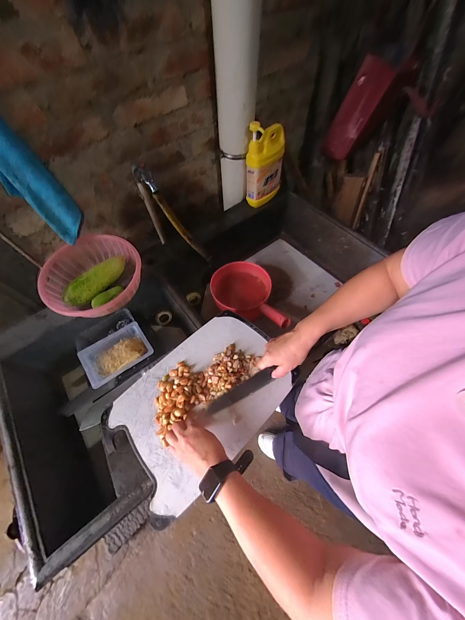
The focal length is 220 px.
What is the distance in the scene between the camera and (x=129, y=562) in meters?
0.903

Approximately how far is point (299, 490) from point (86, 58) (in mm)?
1574

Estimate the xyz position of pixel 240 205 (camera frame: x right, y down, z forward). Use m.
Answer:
(0.031, -0.392, 0.841)

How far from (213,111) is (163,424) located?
2.974 ft

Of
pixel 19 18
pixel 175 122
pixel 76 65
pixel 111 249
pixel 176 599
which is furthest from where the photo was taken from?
pixel 176 599

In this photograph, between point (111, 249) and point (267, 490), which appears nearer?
point (111, 249)

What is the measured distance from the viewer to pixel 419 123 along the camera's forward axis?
0.935 m

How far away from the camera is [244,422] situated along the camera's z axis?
47.0 cm

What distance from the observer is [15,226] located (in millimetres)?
569

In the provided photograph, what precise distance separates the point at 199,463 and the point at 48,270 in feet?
2.141

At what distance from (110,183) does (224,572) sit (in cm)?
147.7

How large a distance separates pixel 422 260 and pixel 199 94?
746mm

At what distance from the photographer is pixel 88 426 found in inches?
21.16

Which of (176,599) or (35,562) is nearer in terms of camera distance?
(35,562)

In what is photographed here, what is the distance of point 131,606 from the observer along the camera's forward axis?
33.83 inches

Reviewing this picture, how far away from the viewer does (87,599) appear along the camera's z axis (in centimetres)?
86.7

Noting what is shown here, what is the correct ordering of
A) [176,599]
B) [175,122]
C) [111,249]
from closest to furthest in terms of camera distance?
[175,122]
[111,249]
[176,599]

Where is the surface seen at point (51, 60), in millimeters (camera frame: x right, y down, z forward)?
(-351, -485, 434)

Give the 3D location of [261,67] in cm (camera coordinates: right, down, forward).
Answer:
(9.2, -76.8, 70.6)

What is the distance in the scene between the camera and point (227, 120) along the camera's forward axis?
2.485ft

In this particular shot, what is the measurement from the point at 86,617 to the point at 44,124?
1.617 metres

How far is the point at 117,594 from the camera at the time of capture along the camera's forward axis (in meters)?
0.873

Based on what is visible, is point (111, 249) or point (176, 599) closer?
point (111, 249)
